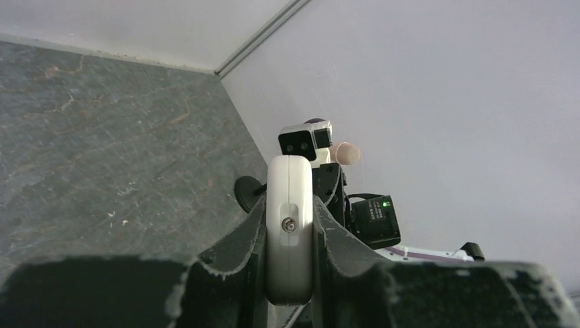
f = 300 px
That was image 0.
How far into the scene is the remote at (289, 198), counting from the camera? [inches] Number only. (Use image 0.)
4.2

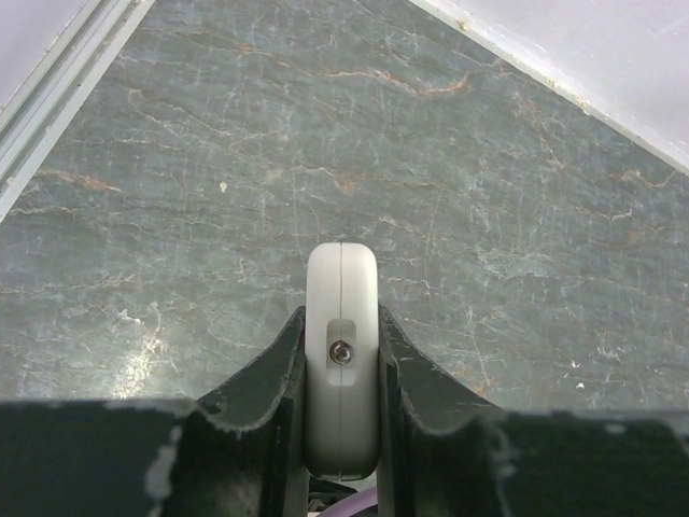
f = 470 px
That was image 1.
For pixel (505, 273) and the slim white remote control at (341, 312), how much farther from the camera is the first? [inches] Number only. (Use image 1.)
16.5

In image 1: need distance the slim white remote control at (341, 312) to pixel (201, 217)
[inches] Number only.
14.4

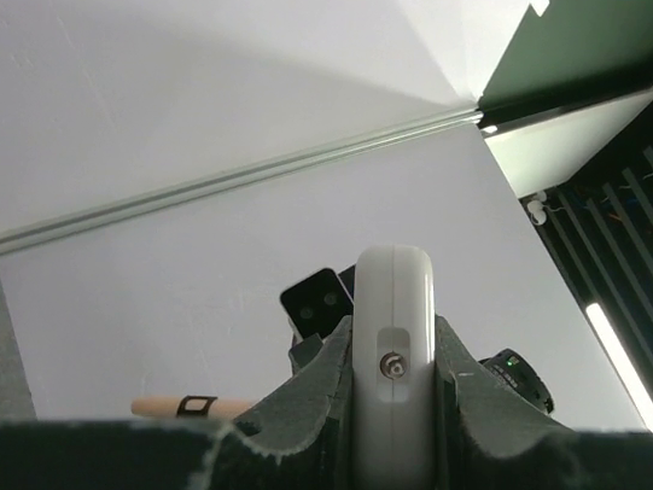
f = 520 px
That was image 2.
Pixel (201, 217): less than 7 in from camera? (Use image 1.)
No.

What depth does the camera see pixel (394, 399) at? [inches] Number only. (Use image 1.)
3.2

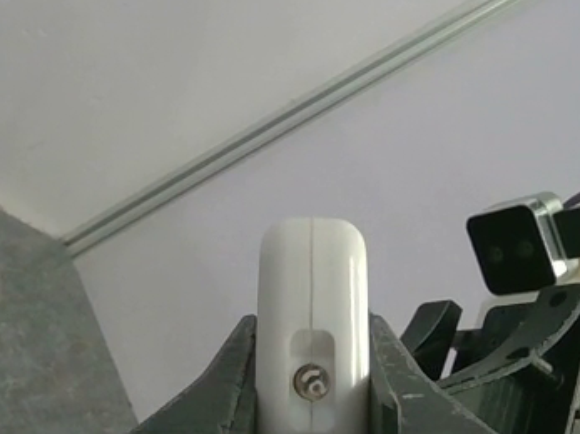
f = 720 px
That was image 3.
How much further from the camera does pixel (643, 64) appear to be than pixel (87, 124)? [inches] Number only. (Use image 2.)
35.6

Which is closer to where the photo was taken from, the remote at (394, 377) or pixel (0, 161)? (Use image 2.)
remote at (394, 377)

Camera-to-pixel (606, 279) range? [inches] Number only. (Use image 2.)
94.4

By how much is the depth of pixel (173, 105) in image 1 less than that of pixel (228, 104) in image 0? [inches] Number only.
18.5

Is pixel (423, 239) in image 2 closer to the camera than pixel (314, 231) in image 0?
No.

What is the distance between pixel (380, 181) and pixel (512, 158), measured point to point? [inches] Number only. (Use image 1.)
7.2

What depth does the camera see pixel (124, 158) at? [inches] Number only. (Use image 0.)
21.6

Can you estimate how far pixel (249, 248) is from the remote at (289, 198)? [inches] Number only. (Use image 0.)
1.1

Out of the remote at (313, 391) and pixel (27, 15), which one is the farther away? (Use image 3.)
pixel (27, 15)

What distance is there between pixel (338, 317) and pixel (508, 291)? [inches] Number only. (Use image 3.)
9.8

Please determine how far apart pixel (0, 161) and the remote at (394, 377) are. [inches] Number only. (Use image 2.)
32.3

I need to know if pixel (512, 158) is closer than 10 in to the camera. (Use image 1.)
No.

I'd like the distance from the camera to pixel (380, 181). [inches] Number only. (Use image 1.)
20.0

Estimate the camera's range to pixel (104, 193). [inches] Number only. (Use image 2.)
36.7

